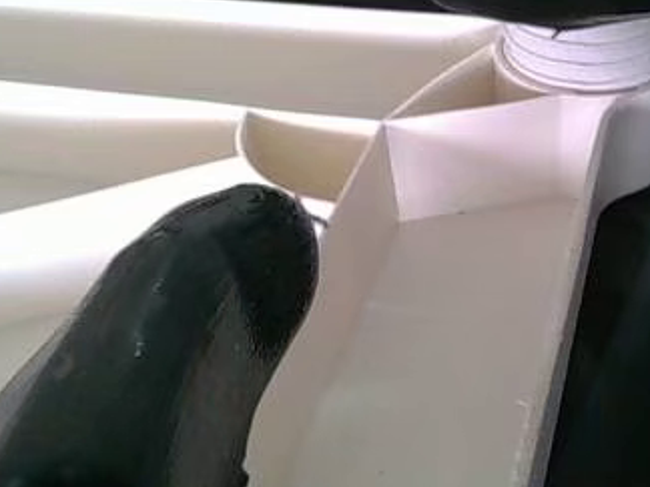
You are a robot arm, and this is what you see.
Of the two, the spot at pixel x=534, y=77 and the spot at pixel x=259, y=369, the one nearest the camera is the spot at pixel x=259, y=369.
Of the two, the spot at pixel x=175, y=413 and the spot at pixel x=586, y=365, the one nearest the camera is the spot at pixel x=175, y=413.
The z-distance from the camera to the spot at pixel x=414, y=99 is 22 cm.
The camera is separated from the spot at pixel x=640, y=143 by 22 cm.
